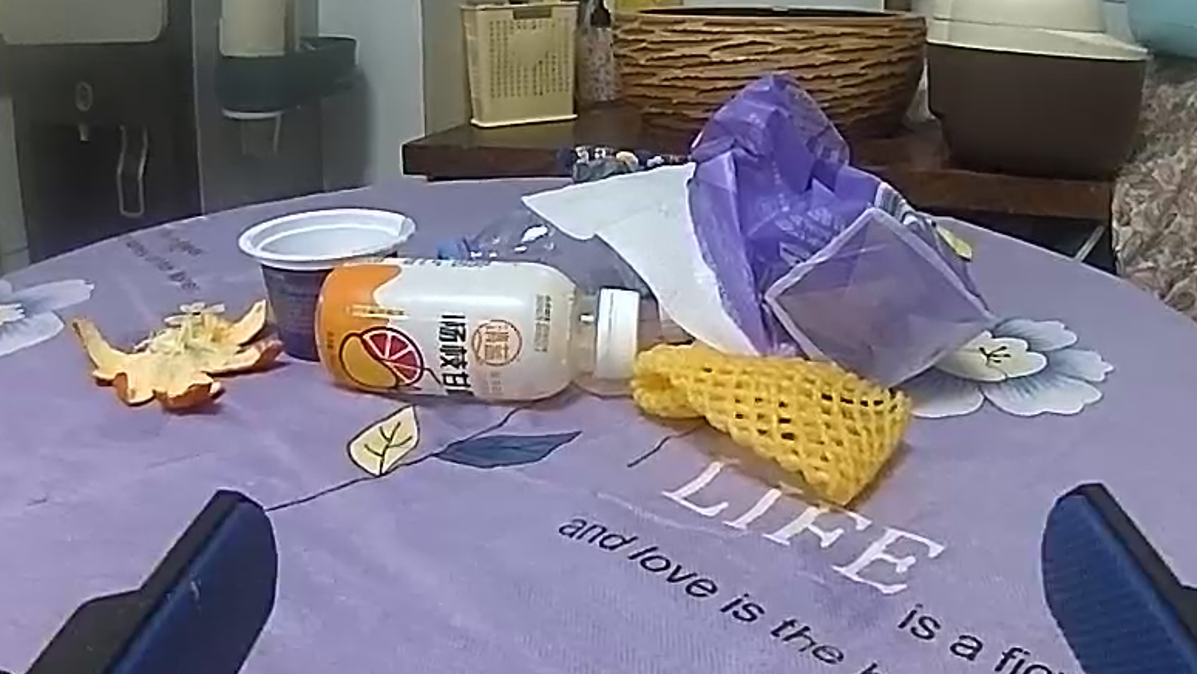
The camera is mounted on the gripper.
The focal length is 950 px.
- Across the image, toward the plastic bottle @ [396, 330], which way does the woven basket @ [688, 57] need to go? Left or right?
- Left
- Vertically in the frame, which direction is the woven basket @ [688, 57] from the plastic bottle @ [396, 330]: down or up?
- Up
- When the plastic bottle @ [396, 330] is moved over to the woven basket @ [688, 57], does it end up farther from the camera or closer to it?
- Farther
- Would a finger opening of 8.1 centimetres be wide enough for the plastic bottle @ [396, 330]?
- Yes
